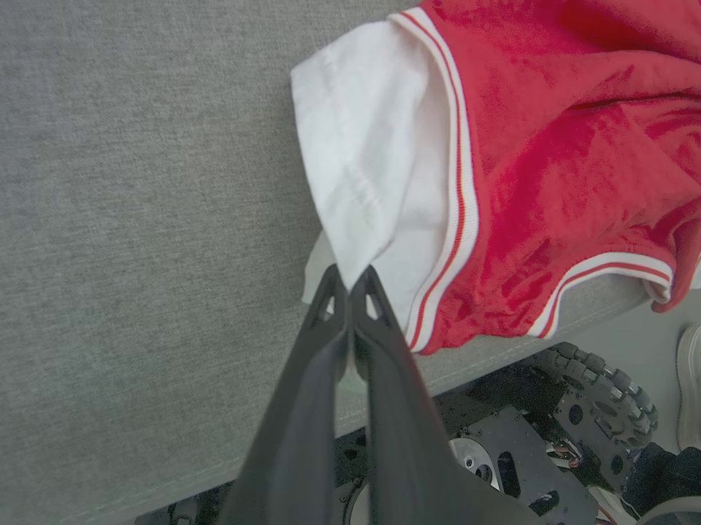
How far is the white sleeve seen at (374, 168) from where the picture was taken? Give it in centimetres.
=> Roughly 11.3 cm
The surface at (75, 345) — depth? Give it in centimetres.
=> Roughly 12.1 cm
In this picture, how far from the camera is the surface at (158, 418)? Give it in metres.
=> Roughly 0.134 m
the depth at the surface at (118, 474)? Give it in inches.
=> Roughly 5.2 in
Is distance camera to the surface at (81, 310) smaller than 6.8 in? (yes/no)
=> Yes
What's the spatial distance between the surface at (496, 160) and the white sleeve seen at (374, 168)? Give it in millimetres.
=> Roughly 88 mm
